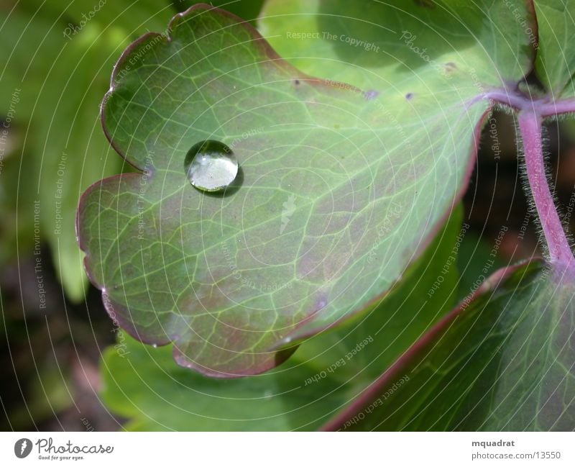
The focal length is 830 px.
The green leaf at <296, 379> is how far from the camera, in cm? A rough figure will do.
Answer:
~7 cm
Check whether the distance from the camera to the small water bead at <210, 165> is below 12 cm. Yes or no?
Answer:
yes
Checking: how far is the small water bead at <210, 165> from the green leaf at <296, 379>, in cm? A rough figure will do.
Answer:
~2 cm
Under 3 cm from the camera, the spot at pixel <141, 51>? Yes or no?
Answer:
no
